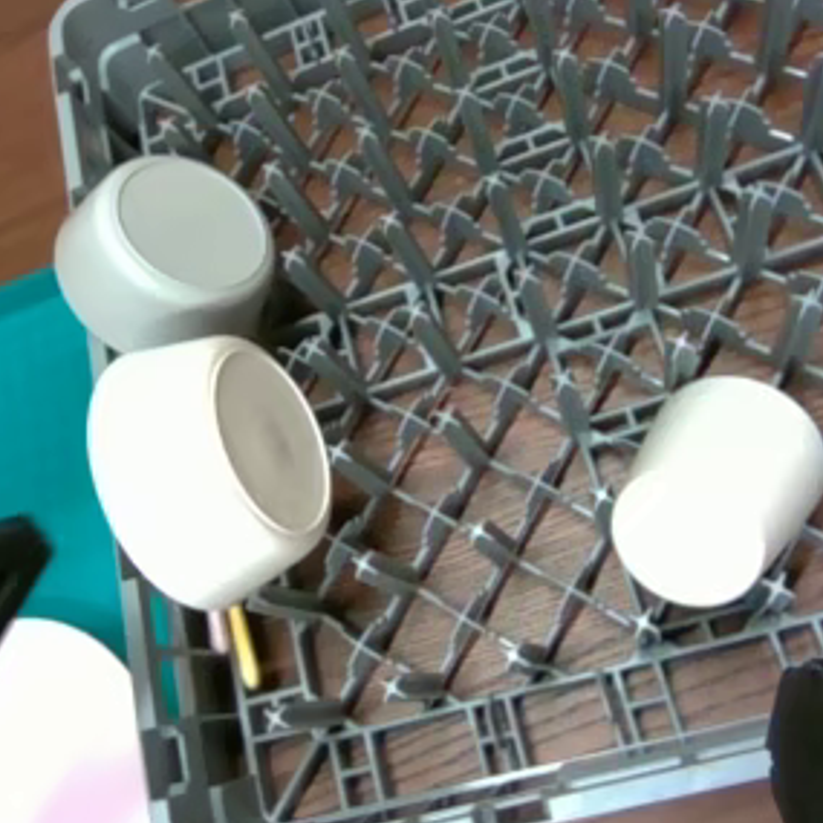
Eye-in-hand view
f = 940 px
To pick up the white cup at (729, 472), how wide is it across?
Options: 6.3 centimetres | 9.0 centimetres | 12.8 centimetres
6.3 centimetres

